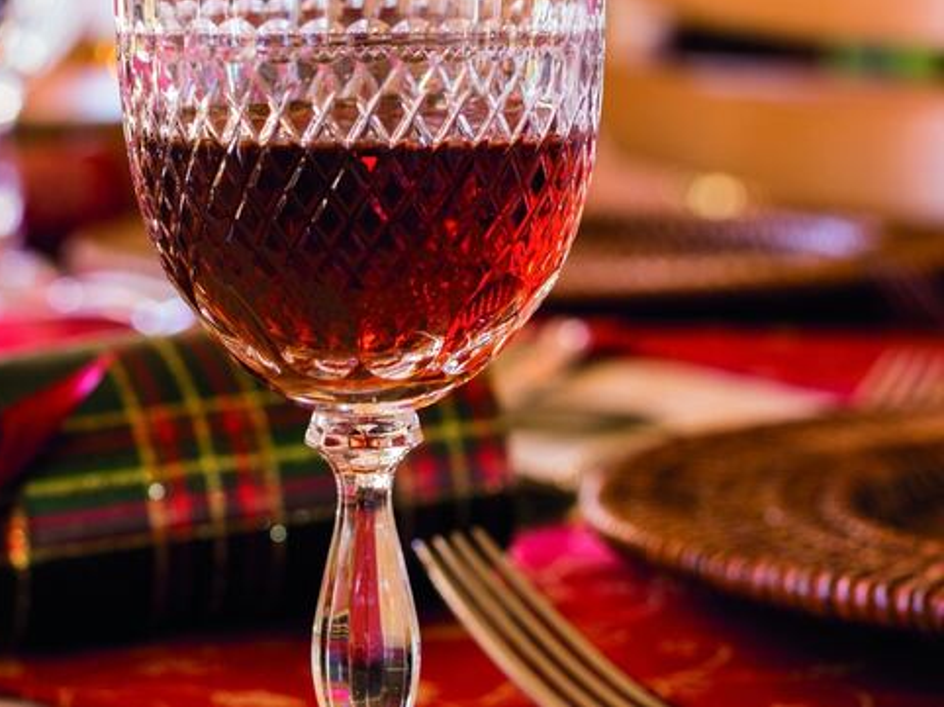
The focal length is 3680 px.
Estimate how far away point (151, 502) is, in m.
0.713
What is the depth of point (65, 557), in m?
0.703
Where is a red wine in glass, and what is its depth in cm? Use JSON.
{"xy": [361, 224], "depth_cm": 60.7}
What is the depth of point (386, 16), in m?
0.606
